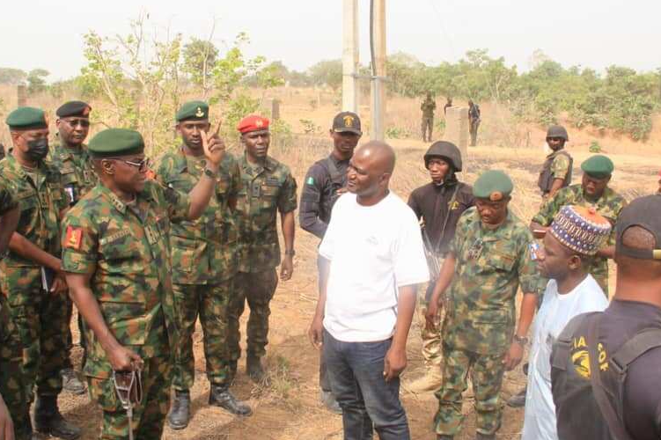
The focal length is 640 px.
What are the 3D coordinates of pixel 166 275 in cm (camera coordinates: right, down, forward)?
(-88, 30, 344)

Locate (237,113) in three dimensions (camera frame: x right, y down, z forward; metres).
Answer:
(-1.38, -1.56, 9.52)

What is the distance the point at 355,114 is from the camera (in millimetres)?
5188

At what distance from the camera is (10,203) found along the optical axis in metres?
3.63

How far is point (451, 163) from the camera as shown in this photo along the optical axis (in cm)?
485

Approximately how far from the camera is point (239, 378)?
5395 mm

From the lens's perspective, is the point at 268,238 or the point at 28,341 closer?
the point at 28,341

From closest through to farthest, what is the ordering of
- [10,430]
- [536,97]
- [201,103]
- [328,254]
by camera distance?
1. [10,430]
2. [328,254]
3. [201,103]
4. [536,97]

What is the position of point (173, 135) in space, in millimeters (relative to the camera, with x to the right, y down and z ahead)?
(-2243, -1201, 9215)

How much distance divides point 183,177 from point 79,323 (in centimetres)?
141

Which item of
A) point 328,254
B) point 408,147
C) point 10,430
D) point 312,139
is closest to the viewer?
point 10,430

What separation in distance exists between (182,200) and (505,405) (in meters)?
3.09

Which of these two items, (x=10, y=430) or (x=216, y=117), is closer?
(x=10, y=430)

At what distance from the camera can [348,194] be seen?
11.9 ft

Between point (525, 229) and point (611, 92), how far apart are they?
24.9 meters

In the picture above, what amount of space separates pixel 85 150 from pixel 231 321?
69.2 inches

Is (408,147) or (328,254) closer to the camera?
(328,254)

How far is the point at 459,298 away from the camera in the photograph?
413 centimetres

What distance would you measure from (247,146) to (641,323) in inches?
153

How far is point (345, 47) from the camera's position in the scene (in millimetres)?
6135

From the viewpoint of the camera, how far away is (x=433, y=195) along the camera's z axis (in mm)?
5046

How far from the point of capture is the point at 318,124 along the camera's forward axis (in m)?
24.5

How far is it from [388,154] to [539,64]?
4318cm
